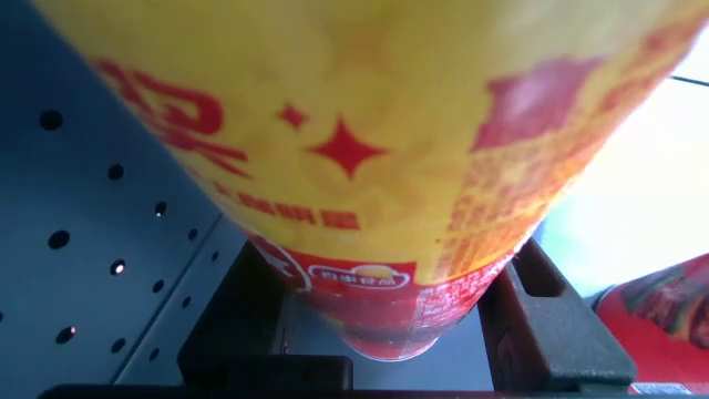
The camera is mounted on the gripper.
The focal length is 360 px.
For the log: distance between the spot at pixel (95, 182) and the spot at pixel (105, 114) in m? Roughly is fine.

about 0.02 m

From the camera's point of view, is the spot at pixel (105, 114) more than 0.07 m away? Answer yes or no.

yes

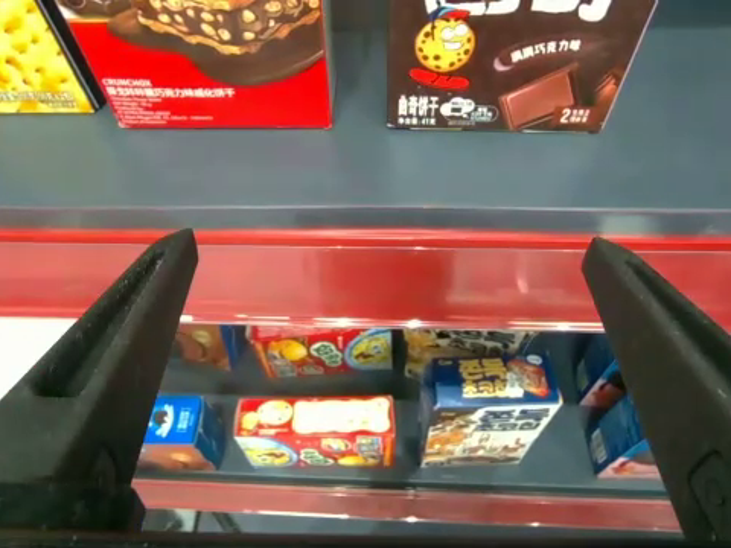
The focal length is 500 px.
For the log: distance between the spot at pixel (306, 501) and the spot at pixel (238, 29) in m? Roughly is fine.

about 0.47 m

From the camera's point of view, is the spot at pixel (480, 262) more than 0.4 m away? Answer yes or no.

no

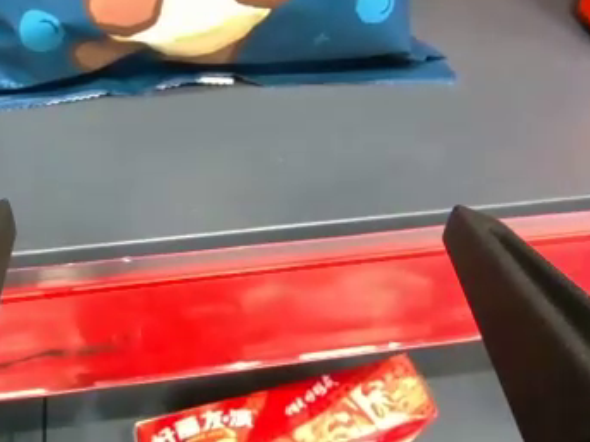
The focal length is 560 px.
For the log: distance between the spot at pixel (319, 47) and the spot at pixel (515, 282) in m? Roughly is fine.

about 0.13 m

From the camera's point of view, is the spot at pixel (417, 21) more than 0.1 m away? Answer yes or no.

yes

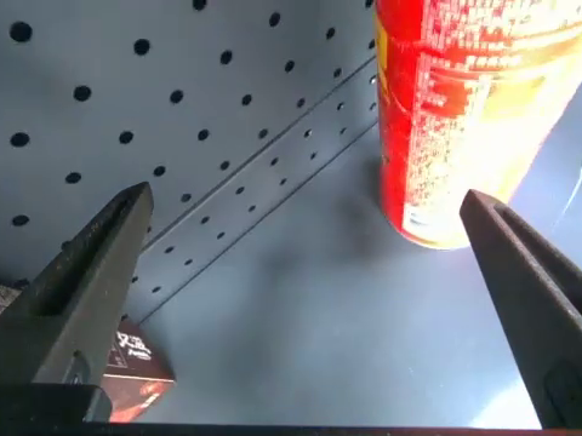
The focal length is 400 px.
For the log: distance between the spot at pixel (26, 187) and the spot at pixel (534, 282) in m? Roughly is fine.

about 0.17 m

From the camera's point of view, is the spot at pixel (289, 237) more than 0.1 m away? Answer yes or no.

yes

